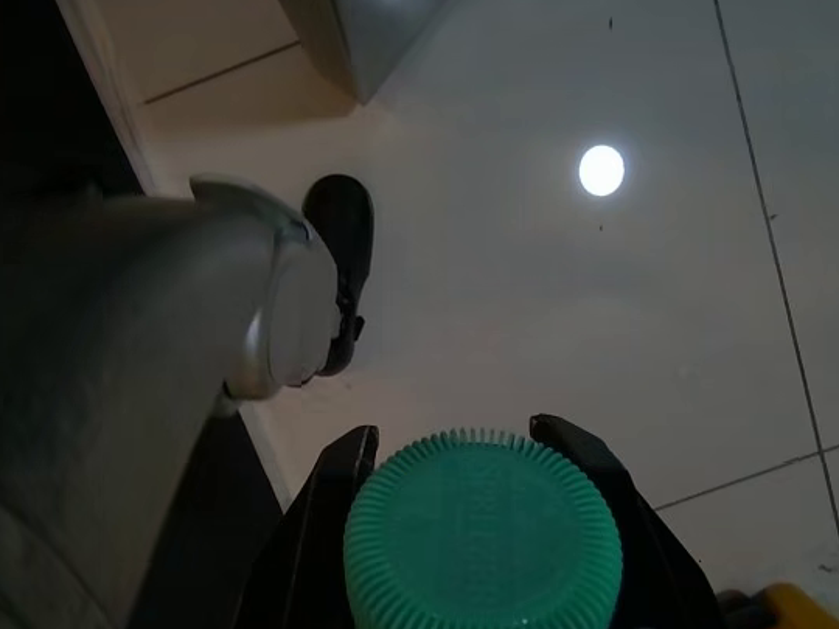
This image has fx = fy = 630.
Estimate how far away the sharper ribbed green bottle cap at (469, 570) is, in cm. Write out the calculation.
Physical size ≈ 3.0 cm
Opposite edges: (345, 570), (620, 570)
Apparent size = 620 − 345 = 275 px
Depth = focal length × physical size ÷ apparent size = 630 × 3.0 ÷ 275 = 6.9 cm
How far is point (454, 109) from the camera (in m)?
0.590
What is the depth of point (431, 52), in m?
0.579
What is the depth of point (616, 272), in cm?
61.9
